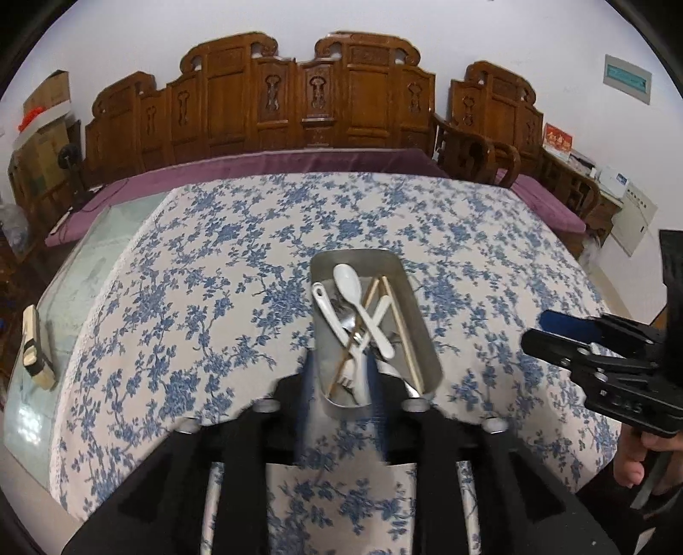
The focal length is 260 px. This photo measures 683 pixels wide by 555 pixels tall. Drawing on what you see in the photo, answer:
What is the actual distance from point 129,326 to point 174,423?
0.597 ft

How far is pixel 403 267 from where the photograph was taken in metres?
0.34

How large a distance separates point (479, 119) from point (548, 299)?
126.5 cm

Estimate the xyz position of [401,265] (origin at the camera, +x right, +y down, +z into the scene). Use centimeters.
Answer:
(8.0, -3.4, 34.2)

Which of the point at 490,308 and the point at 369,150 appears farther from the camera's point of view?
the point at 369,150

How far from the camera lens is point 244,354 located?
0.980ft

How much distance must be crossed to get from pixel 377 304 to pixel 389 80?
1.25 meters

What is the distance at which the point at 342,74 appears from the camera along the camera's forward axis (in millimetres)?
957

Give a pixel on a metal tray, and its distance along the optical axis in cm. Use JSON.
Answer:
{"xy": [417, 319], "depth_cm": 29.9}

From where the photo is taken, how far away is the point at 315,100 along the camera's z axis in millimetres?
1023

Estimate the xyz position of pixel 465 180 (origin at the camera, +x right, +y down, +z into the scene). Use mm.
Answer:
(487, -432, 883)

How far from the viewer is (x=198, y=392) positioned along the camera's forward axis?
25.8 centimetres

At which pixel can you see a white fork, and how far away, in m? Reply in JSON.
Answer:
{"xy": [348, 379], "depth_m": 0.266}

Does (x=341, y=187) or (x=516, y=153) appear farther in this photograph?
(x=516, y=153)

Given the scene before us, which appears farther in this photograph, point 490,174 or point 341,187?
point 490,174

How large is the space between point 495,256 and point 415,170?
703 mm

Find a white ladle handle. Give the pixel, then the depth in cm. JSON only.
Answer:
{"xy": [323, 305], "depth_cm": 31.9}

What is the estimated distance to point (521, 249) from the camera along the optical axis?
0.48 meters

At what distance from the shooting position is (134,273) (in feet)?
1.24

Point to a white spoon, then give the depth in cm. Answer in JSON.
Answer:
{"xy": [345, 277], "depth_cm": 35.5}

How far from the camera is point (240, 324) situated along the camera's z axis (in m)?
0.33

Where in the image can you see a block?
(36, 342)
